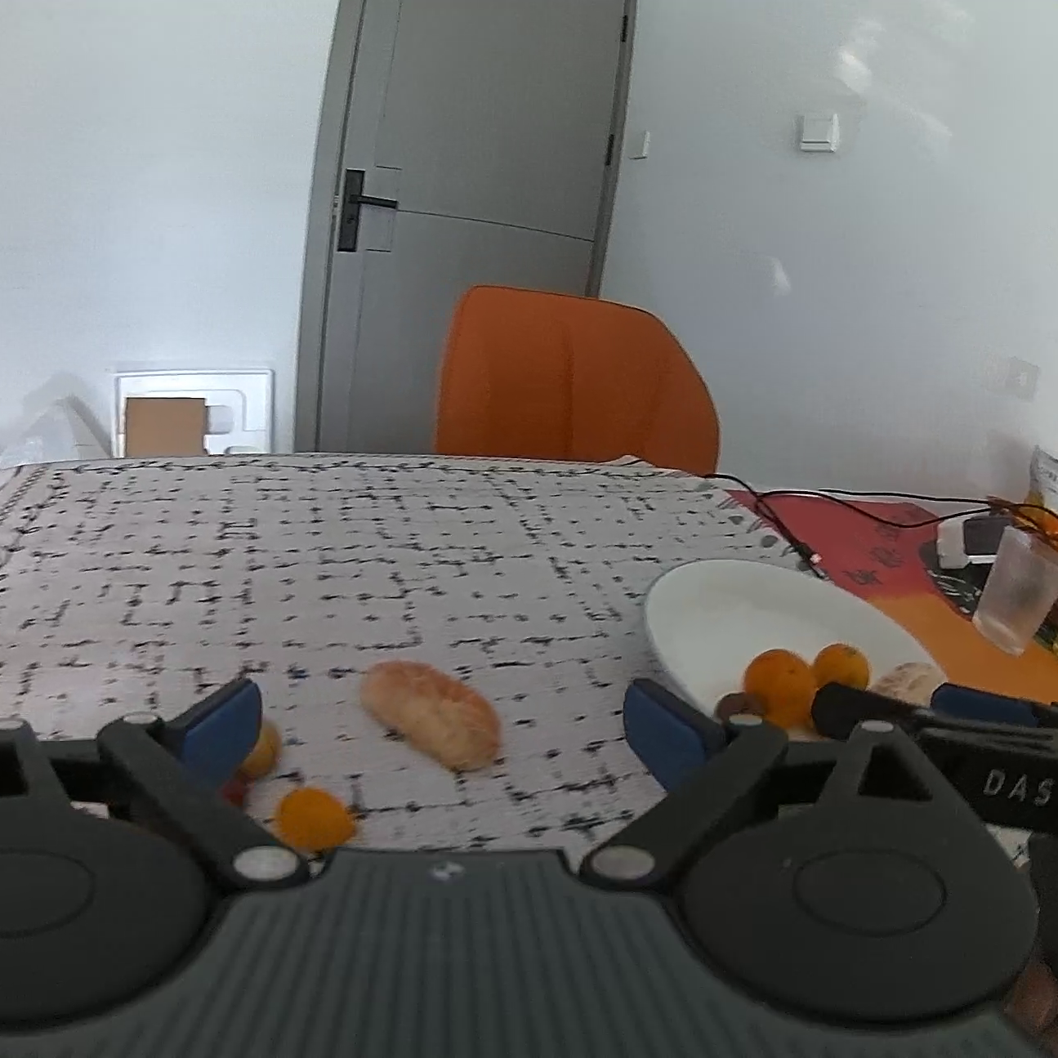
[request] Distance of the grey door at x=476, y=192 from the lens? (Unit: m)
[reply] 1.520 metres, roughly.
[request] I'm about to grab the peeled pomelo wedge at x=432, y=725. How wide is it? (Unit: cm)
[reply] Looks like 3.7 centimetres.
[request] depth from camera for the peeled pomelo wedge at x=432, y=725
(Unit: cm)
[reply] Estimated at 25.2 centimetres.
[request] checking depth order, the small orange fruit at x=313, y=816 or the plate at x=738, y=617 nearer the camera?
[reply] That would be the small orange fruit.
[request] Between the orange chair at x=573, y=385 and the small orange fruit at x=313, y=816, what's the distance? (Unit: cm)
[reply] The distance is about 79.0 centimetres.
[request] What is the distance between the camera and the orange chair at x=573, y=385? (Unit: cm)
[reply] 87.3 centimetres from the camera.
